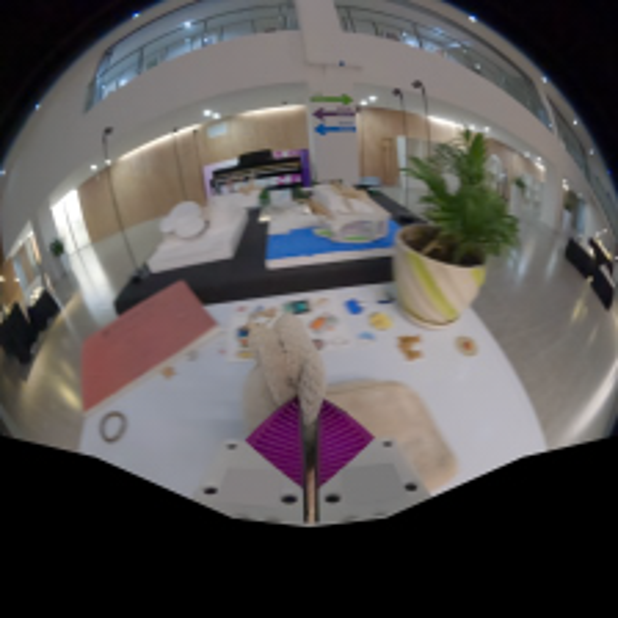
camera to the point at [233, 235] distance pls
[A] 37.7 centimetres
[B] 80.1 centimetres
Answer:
B
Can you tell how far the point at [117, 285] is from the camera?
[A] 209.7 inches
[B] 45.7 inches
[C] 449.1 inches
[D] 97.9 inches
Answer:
D
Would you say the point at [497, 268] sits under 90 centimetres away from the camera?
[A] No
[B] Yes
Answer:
A
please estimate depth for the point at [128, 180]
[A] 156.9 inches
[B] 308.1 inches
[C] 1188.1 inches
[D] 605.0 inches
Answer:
A
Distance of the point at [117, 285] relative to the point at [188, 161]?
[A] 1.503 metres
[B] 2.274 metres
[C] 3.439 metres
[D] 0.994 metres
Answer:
C
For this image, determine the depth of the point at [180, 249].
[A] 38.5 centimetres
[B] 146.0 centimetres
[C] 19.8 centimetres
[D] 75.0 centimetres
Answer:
D
